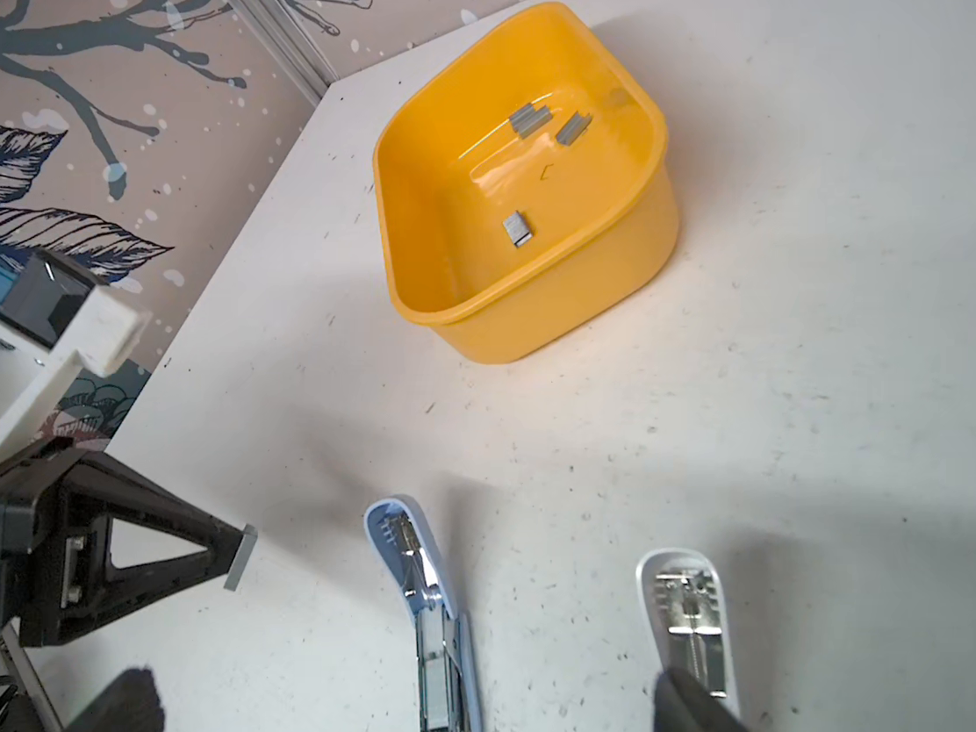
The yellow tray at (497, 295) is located 0.214 metres from the end effector's fingertips.
